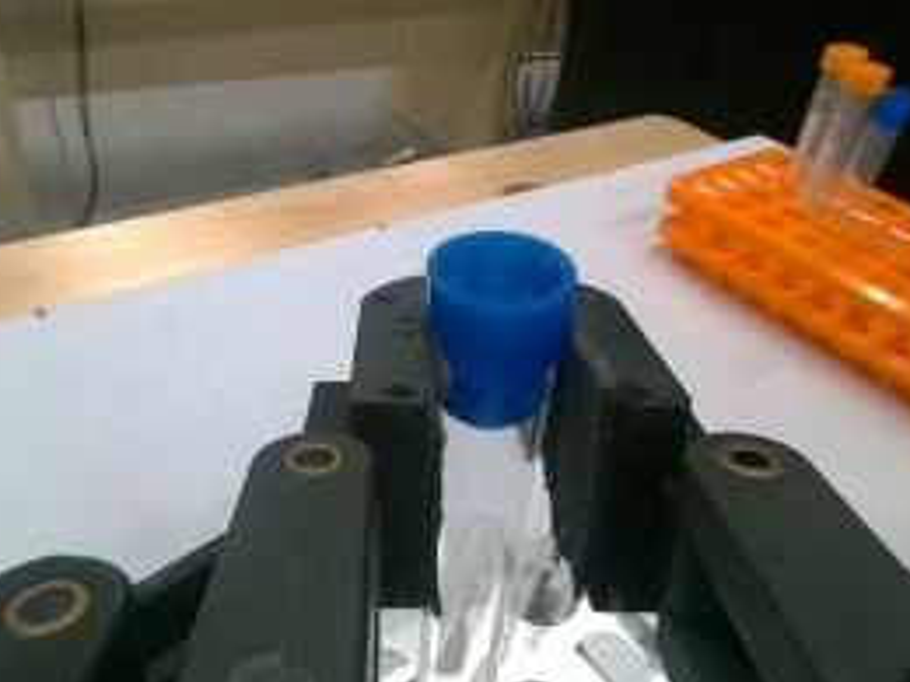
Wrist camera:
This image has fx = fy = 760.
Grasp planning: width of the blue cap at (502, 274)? 1.7 cm
